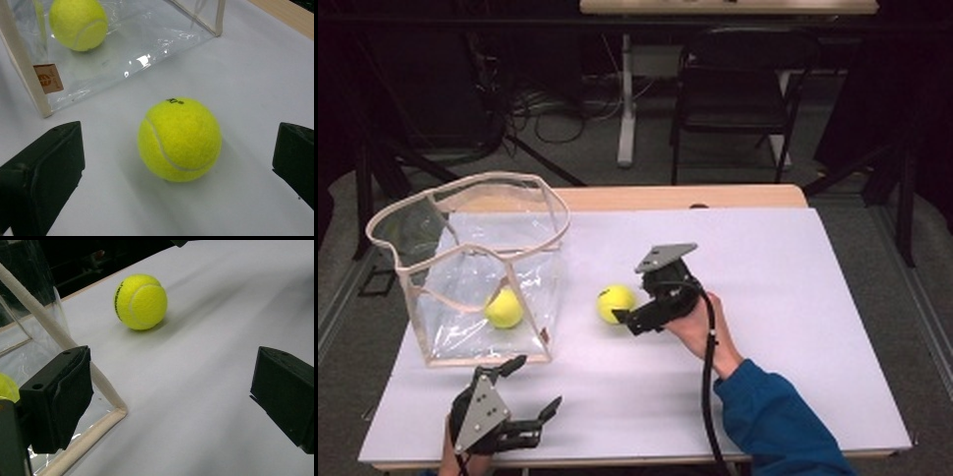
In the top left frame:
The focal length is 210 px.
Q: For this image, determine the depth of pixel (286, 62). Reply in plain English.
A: Looking through the camera, pixel (286, 62) is about 26.7 cm away.
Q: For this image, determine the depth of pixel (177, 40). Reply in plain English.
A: Looking through the camera, pixel (177, 40) is about 29.0 cm away.
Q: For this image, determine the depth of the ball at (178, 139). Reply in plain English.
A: Looking through the camera, the ball at (178, 139) is about 14.2 cm away.
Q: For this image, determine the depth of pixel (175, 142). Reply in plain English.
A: Looking through the camera, pixel (175, 142) is about 14.2 cm away.
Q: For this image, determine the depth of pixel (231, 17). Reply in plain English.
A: Looking through the camera, pixel (231, 17) is about 32.1 cm away.
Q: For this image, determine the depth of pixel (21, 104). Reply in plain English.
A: Looking through the camera, pixel (21, 104) is about 23.5 cm away.
